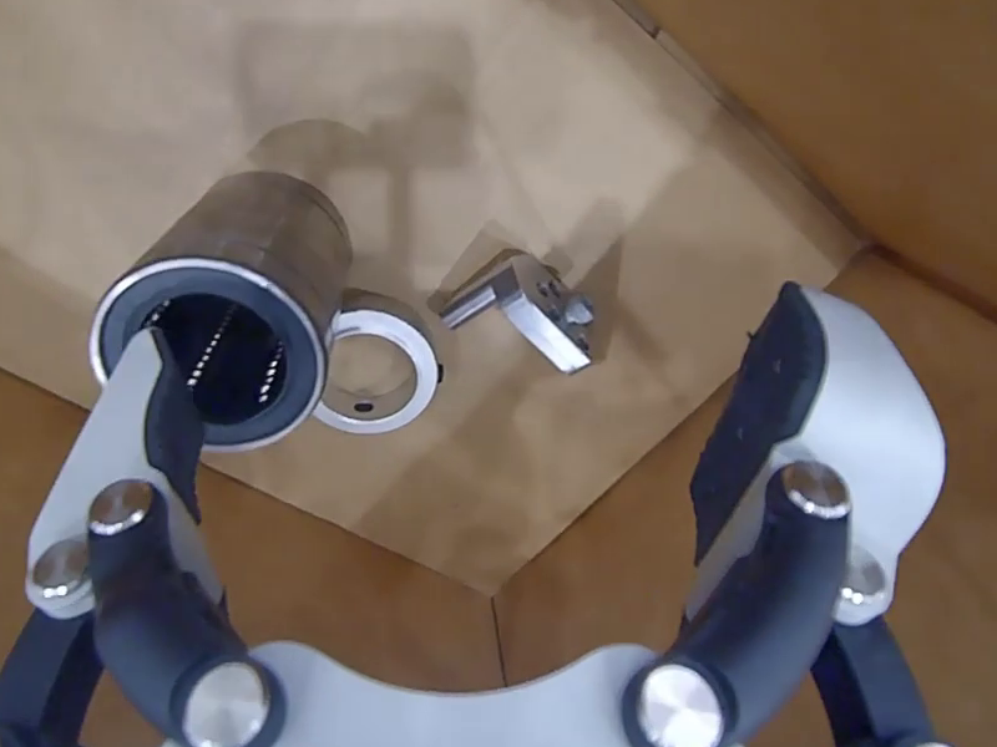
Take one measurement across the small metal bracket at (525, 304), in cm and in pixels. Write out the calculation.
Actual span ≈ 4.3 cm
Opposite edges: (466, 281), (588, 330)
Span in pixels = √((588 − 466)² + (330 − 281)²) = 131 px
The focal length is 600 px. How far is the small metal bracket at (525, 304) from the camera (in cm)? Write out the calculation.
Depth = focal length × actual span ÷ span in pixels = 600 × 4.3 ÷ 131 = 19.7 cm
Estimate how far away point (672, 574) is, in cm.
20.5
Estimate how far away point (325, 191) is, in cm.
18.7
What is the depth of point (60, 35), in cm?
16.3
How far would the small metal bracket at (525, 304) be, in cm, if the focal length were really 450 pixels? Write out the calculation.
Depth = focal length × actual span ÷ span in pixels = 450 × 4.3 ÷ 131 = 14.8 cm
